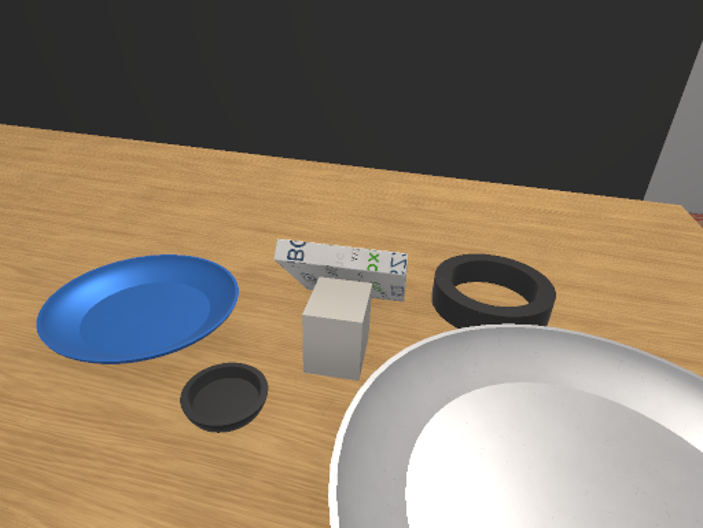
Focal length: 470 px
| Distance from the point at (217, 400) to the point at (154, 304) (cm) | 13.2 centimetres |
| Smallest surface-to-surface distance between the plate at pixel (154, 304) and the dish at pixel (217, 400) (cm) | 2.4 centimetres |
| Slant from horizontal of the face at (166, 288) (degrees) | 1° |
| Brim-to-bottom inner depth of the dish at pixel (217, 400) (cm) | 0.8 centimetres |
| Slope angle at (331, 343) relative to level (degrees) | 90° |
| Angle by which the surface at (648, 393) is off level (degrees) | 23° |
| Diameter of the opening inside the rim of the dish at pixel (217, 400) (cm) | 4.7 centimetres |
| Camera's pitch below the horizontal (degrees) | 30° |
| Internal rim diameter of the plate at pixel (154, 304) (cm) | 14.4 centimetres |
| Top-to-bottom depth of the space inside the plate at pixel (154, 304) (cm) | 1.6 centimetres |
